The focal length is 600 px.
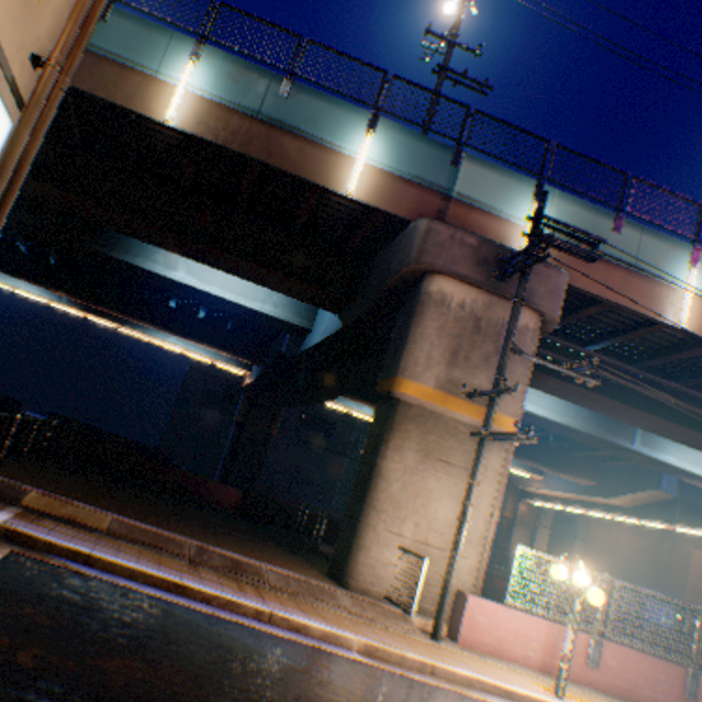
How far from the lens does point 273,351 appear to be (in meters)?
32.5

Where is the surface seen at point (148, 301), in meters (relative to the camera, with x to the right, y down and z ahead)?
(-11.76, -2.89, 32.95)

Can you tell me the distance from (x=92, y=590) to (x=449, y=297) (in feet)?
34.8

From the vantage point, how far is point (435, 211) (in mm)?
16402

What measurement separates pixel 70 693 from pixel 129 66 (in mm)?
14293

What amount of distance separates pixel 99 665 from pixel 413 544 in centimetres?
955

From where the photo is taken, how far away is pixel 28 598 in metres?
6.50

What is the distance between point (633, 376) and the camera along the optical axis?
2177 centimetres

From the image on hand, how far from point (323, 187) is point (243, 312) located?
10177mm

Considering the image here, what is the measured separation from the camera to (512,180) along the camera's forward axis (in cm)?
1722

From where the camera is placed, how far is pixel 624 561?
45141 mm

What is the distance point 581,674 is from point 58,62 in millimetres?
14854

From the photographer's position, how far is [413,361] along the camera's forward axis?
14.8 meters

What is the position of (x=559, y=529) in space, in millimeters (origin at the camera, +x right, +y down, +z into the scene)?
(20652, 18083, 66159)

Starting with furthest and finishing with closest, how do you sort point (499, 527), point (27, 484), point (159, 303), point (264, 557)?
point (499, 527) → point (159, 303) → point (264, 557) → point (27, 484)

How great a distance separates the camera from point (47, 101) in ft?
26.6

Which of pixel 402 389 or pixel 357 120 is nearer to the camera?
pixel 402 389

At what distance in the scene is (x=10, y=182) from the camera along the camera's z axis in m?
7.79

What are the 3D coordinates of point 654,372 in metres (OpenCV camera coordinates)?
(9.99, 0.65, 22.05)

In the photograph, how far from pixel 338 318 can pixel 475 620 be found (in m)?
10.3

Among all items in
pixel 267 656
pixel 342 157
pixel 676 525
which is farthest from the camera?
pixel 676 525

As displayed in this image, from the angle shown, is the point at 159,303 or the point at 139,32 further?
the point at 159,303

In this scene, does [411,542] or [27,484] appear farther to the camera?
[411,542]
